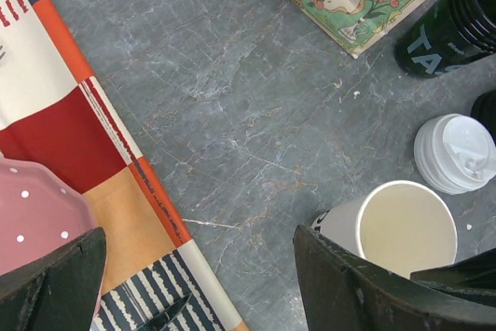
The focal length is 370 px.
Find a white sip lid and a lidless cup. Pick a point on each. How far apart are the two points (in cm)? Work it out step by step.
White sip lid: pixel (457, 153), depth ~ 39.6 cm
Lidless cup: pixel (397, 233), depth ~ 32.6 cm
Gap in the image plane ~ 13.0 cm
Depth gap = 39.6 - 32.6 = 7.0 cm
Total distance = sqrt(gap in the image plane**2 + depth gap**2) = sqrt(13.0**2 + 7.0**2) = 14.8 cm
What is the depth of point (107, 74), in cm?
37.4
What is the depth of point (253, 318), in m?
0.363
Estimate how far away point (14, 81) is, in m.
0.353
